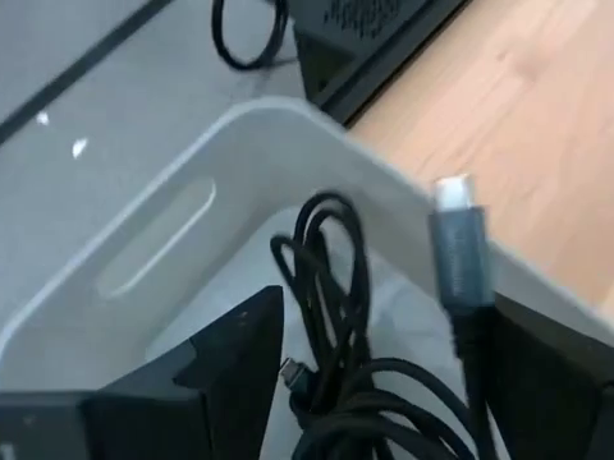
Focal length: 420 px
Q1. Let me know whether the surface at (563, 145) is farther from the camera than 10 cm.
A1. Yes

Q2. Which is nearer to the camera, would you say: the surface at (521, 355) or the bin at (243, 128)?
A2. The surface at (521, 355)

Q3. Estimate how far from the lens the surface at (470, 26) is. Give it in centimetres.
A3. ~24.1 cm

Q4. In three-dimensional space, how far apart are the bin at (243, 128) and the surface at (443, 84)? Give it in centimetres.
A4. ~13.7 cm

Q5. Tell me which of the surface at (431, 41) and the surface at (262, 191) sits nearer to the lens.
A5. The surface at (262, 191)

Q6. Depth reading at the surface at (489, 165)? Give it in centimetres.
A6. ~21.3 cm

